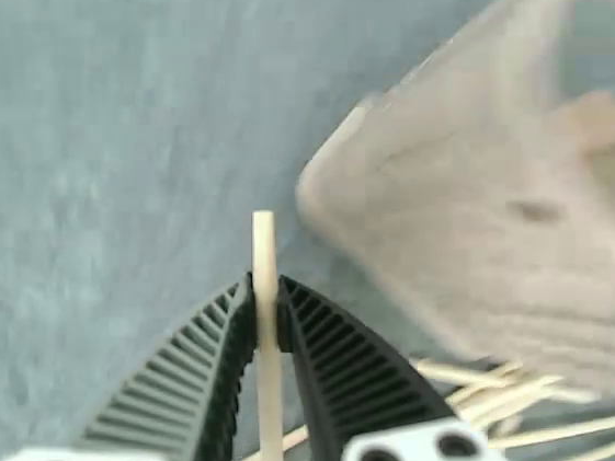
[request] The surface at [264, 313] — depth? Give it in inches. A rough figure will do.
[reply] ~5 in
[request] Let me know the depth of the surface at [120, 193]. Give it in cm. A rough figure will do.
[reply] ~21 cm
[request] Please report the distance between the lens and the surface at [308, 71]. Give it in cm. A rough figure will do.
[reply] ~23 cm
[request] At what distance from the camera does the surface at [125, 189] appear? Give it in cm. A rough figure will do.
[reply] ~21 cm
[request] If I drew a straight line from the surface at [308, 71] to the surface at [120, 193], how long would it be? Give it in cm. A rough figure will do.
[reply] ~10 cm
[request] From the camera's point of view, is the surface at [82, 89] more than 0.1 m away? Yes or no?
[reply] yes
